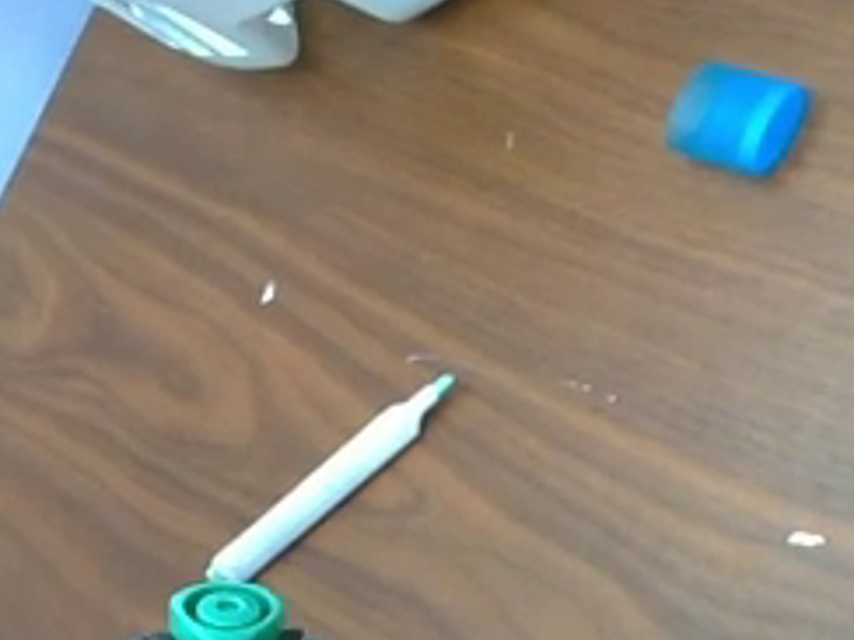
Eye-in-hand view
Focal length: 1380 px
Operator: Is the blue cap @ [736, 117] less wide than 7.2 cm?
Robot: yes
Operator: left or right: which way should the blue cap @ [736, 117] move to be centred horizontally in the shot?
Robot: left
